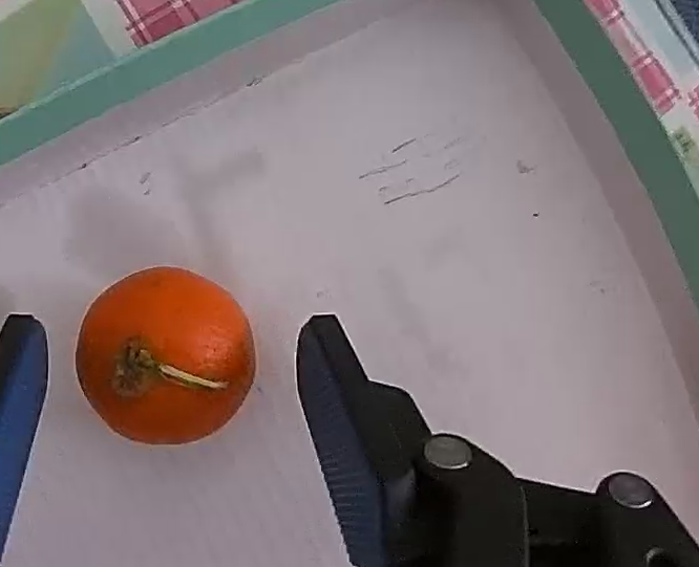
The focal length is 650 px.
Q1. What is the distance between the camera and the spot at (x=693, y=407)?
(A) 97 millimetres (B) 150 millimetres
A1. (B) 150 millimetres

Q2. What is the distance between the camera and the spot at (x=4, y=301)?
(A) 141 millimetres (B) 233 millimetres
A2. (A) 141 millimetres

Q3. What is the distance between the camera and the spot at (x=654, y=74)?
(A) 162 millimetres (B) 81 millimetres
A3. (A) 162 millimetres

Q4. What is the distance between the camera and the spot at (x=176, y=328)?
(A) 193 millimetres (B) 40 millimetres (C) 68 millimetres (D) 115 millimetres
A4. (D) 115 millimetres

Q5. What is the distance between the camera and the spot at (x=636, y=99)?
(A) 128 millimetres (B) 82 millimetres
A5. (A) 128 millimetres

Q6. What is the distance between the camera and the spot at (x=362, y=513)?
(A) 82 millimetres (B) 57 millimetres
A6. (A) 82 millimetres

